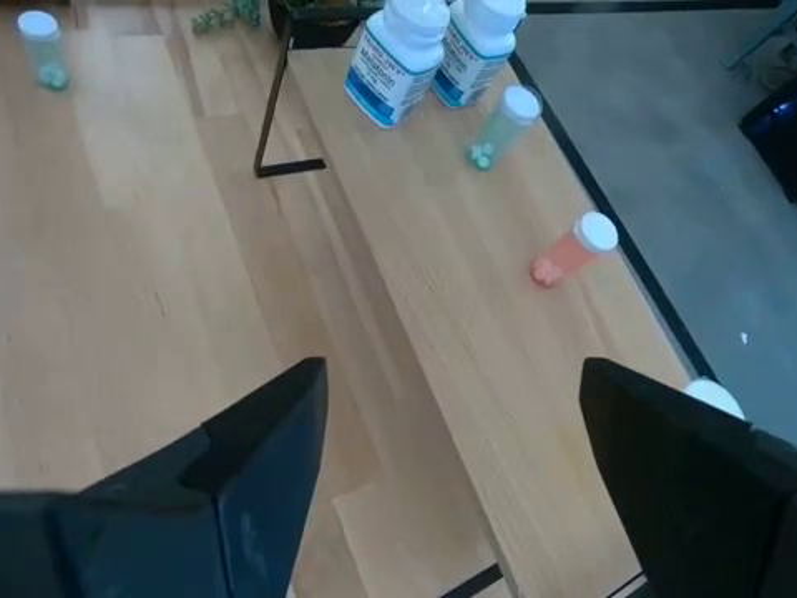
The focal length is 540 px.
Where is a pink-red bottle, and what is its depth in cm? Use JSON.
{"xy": [590, 240], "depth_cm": 32.3}
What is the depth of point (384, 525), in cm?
41.2
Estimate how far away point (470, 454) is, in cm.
30.3
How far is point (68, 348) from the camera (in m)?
0.390
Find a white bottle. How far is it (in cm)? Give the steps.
Position in the image: (399, 55)
Opposite edges: (358, 42), (434, 73)
Apparent size = √((434 - 358)² + (73 - 42)²) = 82 px
Physical size ≈ 5.3 cm
Depth = focal length × physical size / apparent size = 540 × 5.3 / 82 = 34.9 cm
